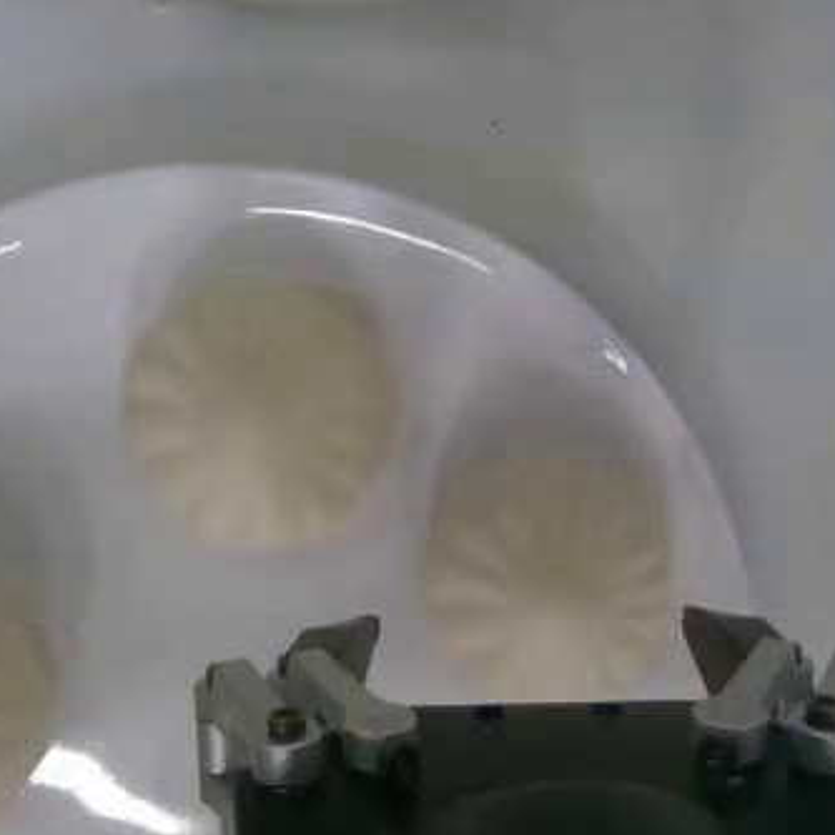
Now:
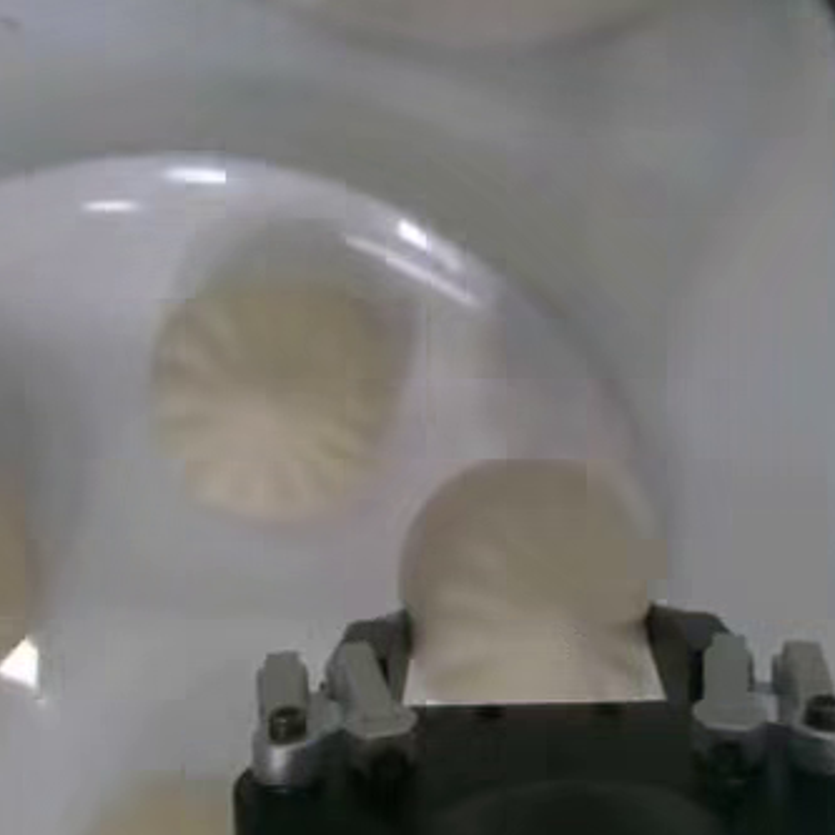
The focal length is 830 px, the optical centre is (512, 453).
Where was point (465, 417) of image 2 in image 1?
[475, 394]
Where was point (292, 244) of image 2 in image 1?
[245, 245]
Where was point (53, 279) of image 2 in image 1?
out of view
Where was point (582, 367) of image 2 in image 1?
[592, 311]
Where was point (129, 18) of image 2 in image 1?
[26, 48]
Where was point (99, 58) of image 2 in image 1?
[3, 97]
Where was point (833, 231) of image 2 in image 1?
out of view
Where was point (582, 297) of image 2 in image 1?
[577, 237]
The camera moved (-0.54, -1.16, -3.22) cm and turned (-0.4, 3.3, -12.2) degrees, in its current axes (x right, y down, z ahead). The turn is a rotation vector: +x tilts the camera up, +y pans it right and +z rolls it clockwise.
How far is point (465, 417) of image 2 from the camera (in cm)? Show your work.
In image 1: (475, 394)
Lens distortion: small
Corrected for the turn = (475, 394) rotated by (0.4, -3.3, 12.2) degrees = (441, 376)
Parallax in y = 376 − 417 = -41 px
Pixels from centre = 376 − 453 = -77 px
Depth = (focal length × move down − pixels from centre × move ahead) ÷ parallax = (830 × (-1.16) − (-77) × (-3.22)) ÷ (-41) = (-962.8 − 247.94) ÷ (-41) = -1210.74 ÷ (-41) = 29.5 cm
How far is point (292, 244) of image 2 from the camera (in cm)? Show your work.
In image 1: (245, 245)
Lens distortion: small
Corrected for the turn = (245, 245) rotated by (0.4, -3.3, 12.2) degrees = (243, 177)
Parallax in y = 177 − 244 = -67 px
Pixels from centre = 177 − 453 = -276 px
Depth = (focal length × move down − pixels from centre × move ahead) ÷ parallax = (830 × (-1.16) − (-276) × (-3.22)) ÷ (-67) = (-962.8 − 888.72) ÷ (-67) = -1851.52 ÷ (-67) = 27.6 cm
